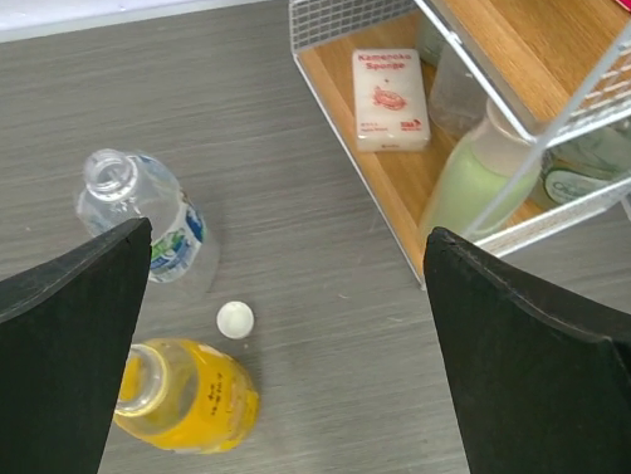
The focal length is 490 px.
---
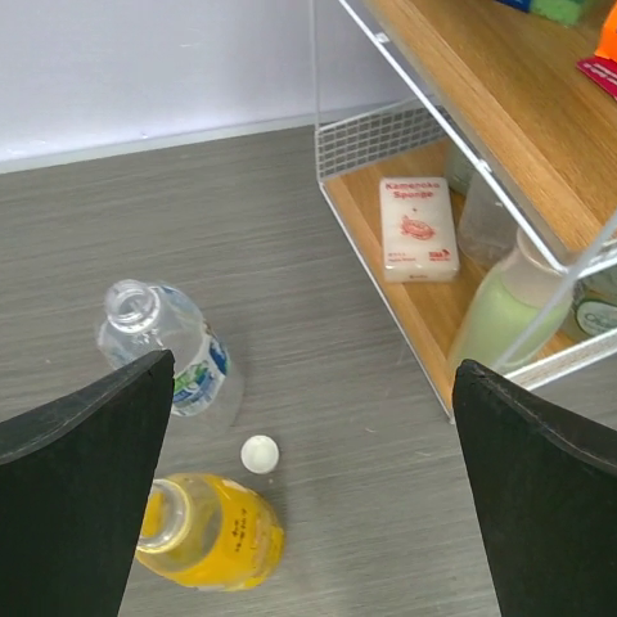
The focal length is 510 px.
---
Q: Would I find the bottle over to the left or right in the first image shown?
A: left
